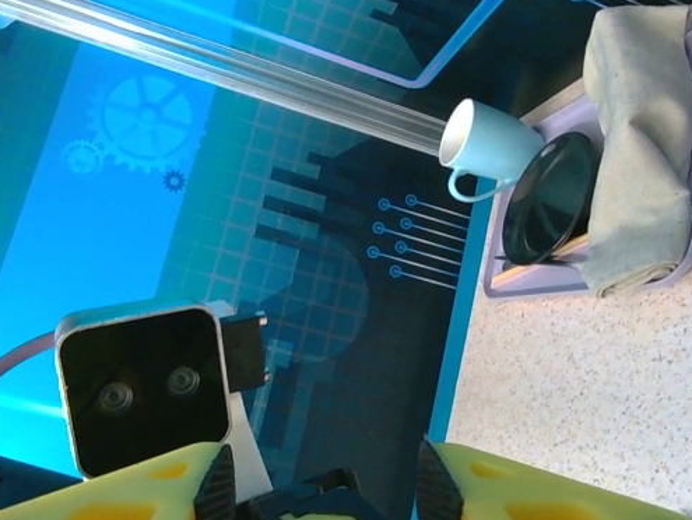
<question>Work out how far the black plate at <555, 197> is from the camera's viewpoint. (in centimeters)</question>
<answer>59.2</answer>
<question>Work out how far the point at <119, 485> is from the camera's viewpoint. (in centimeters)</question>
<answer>7.1</answer>
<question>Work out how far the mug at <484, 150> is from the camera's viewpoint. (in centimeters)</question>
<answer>64.0</answer>
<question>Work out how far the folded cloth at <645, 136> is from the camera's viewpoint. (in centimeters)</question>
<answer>43.6</answer>
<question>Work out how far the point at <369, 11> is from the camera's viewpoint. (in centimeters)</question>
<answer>61.8</answer>
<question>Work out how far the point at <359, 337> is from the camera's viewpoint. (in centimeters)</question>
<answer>77.5</answer>
